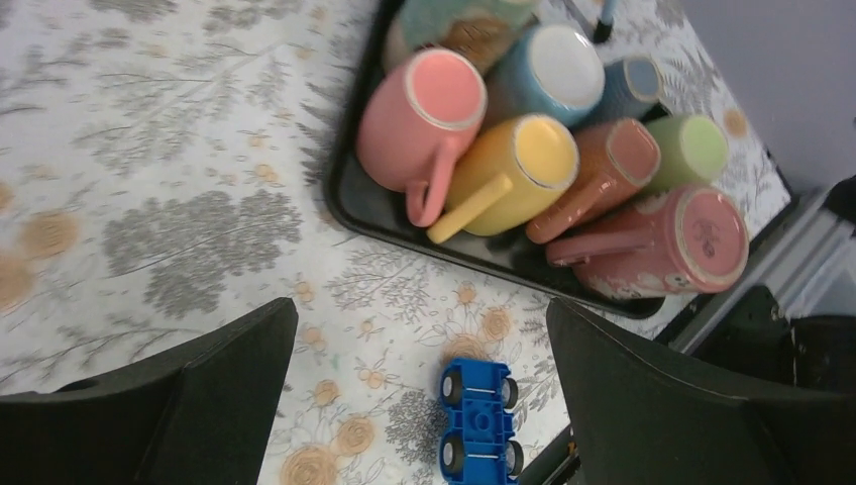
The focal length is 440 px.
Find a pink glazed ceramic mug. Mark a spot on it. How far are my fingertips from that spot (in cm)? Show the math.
Where the fingertips would meet: pixel (423, 302), depth: about 14.9 cm
Pink glazed ceramic mug: pixel (423, 115), depth: about 27.5 cm
Ahead = object depth - fingertip depth = 27.5 - 14.9 = 12.6 cm
Right of the fingertips: about -0.2 cm
Down from the fingertips: about -10.2 cm
Straight-line distance = sqrt(ahead^2 + right^2 + down^2) = sqrt(12.6^2 + (-0.2)^2 + (-10.2)^2) = 16.2 cm
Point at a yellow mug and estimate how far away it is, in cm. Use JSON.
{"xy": [518, 166], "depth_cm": 29.2}
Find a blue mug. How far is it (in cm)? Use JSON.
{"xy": [545, 80], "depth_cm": 33.1}
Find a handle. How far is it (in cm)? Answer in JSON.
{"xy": [495, 189], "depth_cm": 30.4}
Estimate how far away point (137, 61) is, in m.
0.318
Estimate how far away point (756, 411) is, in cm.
5.6
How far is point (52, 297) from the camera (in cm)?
27.7
